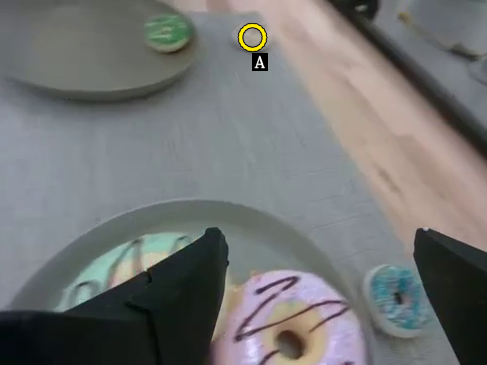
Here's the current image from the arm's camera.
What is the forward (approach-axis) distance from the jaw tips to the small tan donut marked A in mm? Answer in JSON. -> {"estimate_mm": 342}
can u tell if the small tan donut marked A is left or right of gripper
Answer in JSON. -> {"estimate": "left"}
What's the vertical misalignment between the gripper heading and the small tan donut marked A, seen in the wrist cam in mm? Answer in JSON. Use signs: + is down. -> {"down_mm": -83}
